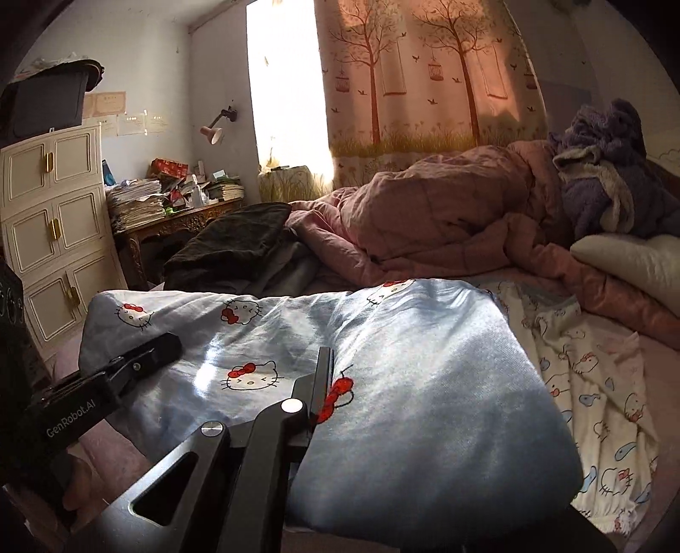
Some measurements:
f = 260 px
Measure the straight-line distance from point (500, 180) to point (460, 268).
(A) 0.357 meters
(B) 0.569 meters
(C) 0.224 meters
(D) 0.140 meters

(C)

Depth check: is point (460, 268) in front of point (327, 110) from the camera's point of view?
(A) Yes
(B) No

(A)

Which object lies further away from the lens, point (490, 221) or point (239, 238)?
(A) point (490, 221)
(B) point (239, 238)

(B)

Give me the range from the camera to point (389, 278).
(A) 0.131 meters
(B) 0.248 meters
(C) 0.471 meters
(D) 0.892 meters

(C)

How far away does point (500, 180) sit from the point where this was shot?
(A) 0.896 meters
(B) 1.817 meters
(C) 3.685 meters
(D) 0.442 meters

(D)

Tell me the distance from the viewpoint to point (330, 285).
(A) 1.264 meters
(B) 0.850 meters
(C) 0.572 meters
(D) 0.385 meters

(C)

